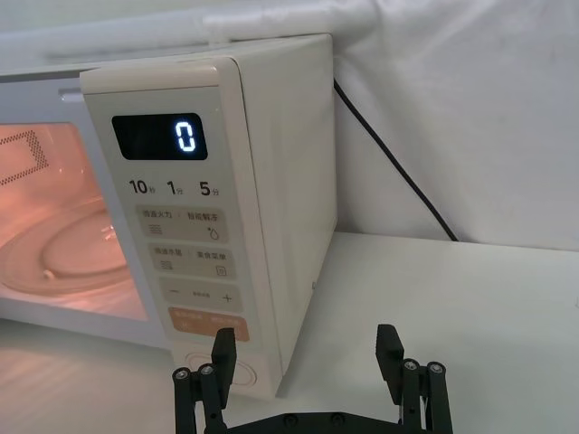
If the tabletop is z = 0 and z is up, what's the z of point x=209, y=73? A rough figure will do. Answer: 247 mm
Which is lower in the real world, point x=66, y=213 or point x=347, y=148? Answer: point x=66, y=213
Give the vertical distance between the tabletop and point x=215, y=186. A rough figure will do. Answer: 191 mm
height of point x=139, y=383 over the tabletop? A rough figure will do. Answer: 0 mm
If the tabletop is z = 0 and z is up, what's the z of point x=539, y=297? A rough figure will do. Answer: 0 mm
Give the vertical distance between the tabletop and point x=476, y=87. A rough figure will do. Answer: 194 mm
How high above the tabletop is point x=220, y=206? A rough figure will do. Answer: 180 mm
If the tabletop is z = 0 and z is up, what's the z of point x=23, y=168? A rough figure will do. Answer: 123 mm
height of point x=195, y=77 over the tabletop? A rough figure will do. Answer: 245 mm
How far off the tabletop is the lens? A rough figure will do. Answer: 260 mm
